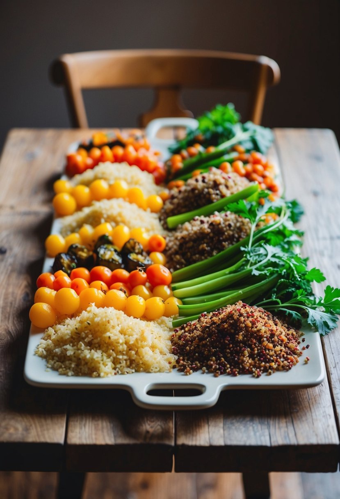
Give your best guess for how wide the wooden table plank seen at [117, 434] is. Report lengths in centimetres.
10.6 centimetres
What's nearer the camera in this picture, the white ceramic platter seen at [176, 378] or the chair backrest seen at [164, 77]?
the white ceramic platter
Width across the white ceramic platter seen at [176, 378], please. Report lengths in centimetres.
30.0 centimetres
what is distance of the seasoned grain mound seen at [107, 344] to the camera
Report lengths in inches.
33.5 inches
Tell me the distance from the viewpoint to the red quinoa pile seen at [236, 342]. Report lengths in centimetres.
85.7 centimetres
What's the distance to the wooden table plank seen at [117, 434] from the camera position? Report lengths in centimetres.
81.2 centimetres
